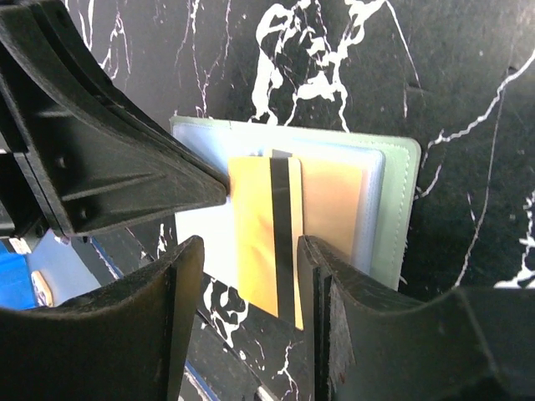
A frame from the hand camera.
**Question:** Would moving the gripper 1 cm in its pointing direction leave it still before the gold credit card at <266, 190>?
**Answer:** yes

